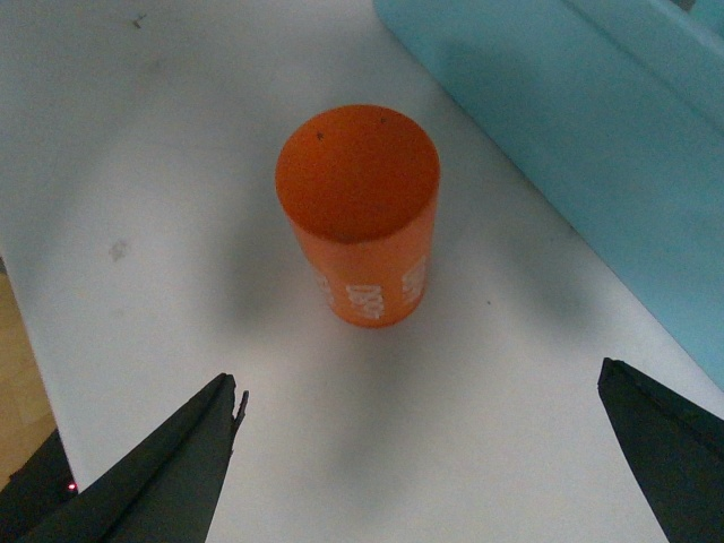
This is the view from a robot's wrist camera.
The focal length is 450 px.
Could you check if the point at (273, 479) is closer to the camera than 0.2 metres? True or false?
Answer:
True
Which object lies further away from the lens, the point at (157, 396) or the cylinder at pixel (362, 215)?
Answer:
The point at (157, 396)
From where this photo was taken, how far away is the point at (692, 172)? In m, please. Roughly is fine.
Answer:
0.12 metres
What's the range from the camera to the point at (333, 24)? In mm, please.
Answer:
250 millimetres
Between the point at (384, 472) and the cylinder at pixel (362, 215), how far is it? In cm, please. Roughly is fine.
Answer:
10 centimetres
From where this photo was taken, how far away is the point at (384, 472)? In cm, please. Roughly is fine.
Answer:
17 centimetres
